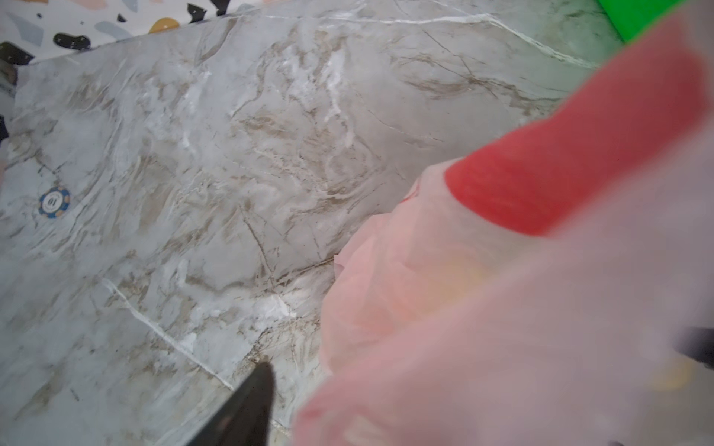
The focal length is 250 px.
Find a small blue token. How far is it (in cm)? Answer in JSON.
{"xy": [55, 199], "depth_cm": 32.7}
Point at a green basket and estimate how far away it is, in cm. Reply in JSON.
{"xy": [633, 14], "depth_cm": 29.0}
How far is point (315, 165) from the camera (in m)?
0.310
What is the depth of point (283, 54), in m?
0.353
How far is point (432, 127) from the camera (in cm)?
30.9
